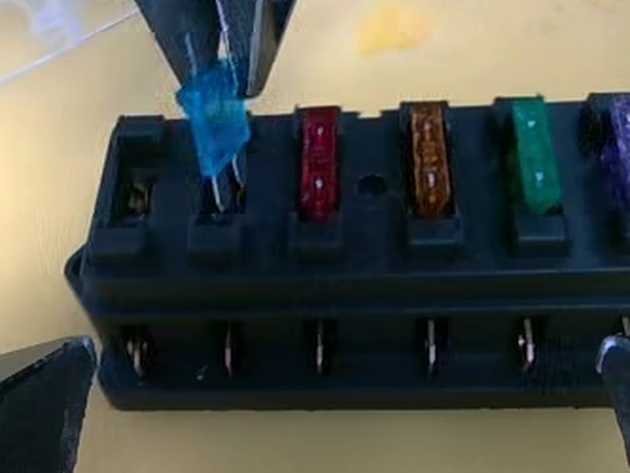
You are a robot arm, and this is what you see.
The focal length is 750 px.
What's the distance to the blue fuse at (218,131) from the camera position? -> Around 117 mm.
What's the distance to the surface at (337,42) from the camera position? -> Around 193 mm.
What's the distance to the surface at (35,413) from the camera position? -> Around 78 mm.
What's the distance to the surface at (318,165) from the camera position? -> Around 127 mm.
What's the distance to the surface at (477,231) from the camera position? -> Around 125 mm.
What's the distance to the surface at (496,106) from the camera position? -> Around 139 mm.
